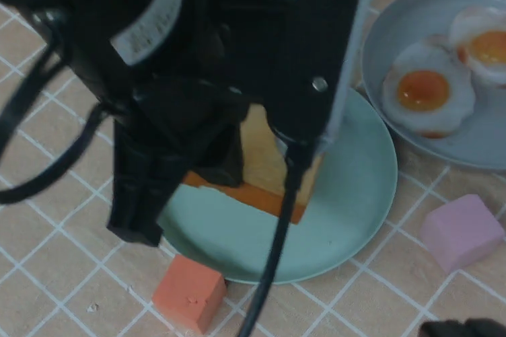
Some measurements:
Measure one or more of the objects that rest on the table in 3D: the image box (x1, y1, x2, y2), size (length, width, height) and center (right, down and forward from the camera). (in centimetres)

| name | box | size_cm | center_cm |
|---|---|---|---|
| pink block | [420, 194, 505, 274] | [4.0, 3.9, 3.4] | [13.7, 4.8, 41.7] |

